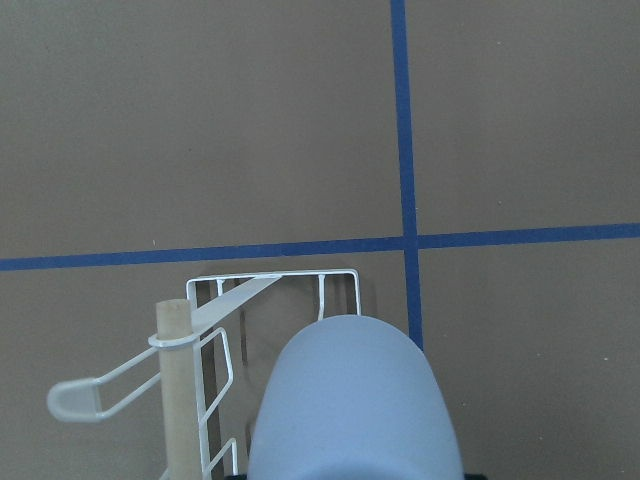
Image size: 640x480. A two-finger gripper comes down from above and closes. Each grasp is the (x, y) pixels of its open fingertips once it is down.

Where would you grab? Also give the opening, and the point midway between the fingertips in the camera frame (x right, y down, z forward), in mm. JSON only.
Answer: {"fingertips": [[108, 341], [124, 416]], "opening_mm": 41, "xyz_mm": [-105, 71, 240]}

